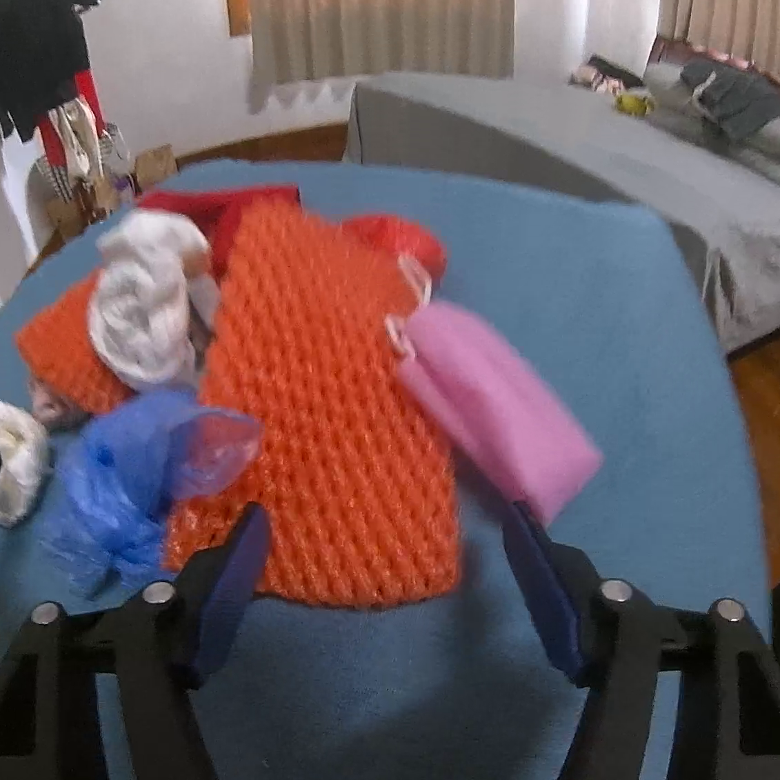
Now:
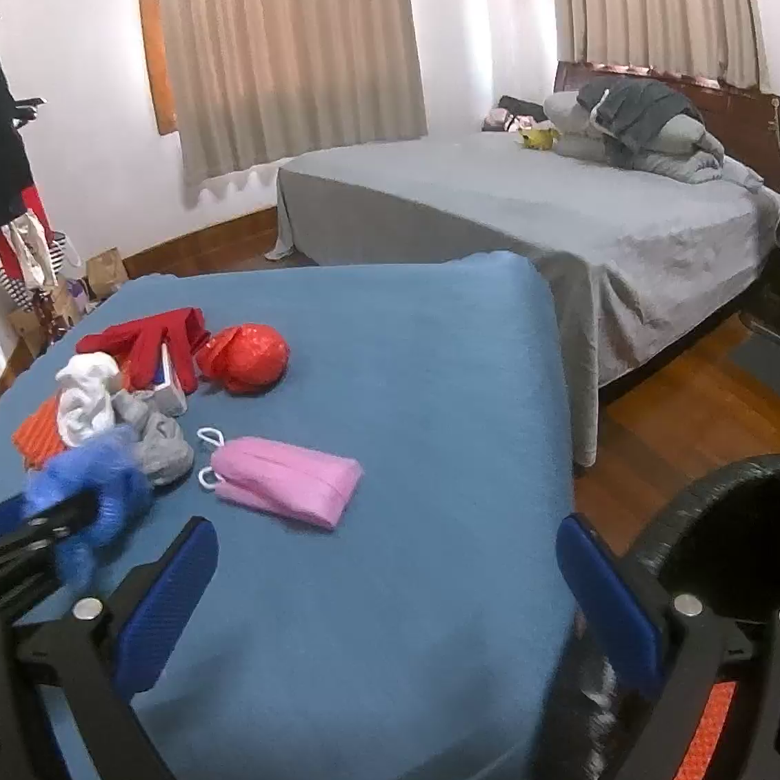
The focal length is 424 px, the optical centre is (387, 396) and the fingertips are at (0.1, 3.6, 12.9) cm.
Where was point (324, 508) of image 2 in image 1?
[546, 496]
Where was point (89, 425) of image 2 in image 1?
[143, 325]
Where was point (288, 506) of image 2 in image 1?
[506, 464]
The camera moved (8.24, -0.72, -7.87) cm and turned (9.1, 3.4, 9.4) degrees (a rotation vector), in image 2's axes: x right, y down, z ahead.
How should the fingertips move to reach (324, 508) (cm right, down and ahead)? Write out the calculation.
Match in image 1: (546, 496)
Lens distortion: small
Without the rotation = (546, 496) rotated by (-9.1, -3.4, -9.4) degrees = (545, 540)
Disparity in x = 545 - 324 = 221 px
Pixels from centre = 545 - 387 = 158 px
Depth = (focal length * move right - pixels from centre * move ahead) / disparity = (424 * 8.24 - 158 * (-7.87)) / 221 = (3493.76 - (-1243.46)) / 221 = 4737.22 / 221 = 21.4 cm
Right of the camera ≈ -3.3 cm
Down from the camera ≈ 5.8 cm
From the fingertips = (right, down, depth) - fingertips = (-3.3, 5.8, 21.4) - (0.1, 3.6, 12.9) = (-3.4, 2.2, 8.5) cm
Between the fingers? no
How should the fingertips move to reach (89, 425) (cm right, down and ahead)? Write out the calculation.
Match in image 1: (143, 325)
Lens distortion: too large to triangulate
Estimated depth ≈ 21.3 cm
Right of the camera ≈ -18.4 cm
Down from the camera ≈ 1.7 cm
From the fingertips = (right, down, depth) - fingertips = (-18.4, 1.7, 21.3) - (0.1, 3.6, 12.9) = (-18.5, -1.9, 8.4) cm
Between the fingers? no
